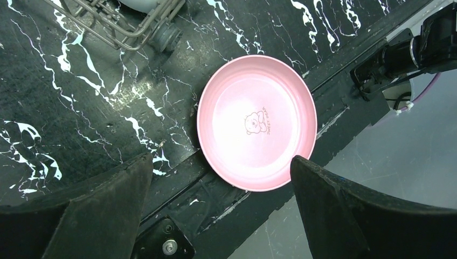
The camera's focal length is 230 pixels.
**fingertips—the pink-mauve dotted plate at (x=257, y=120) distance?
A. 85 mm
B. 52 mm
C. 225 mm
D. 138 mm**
C

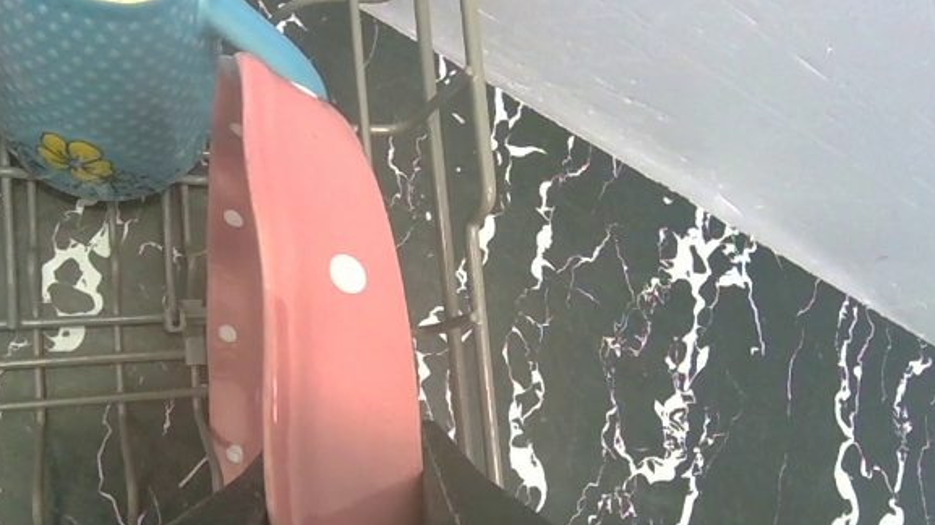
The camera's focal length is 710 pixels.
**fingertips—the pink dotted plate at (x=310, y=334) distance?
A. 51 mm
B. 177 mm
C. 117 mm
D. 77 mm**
A

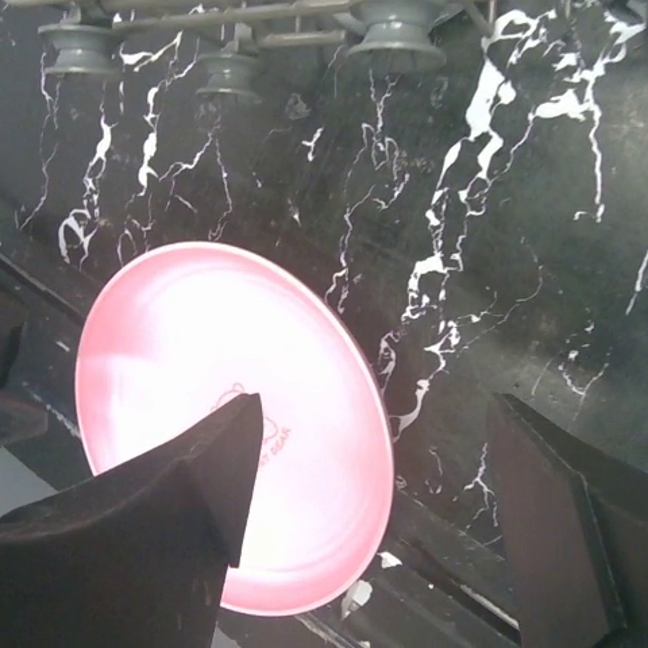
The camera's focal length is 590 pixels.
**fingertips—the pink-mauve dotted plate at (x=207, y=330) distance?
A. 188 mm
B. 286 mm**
A

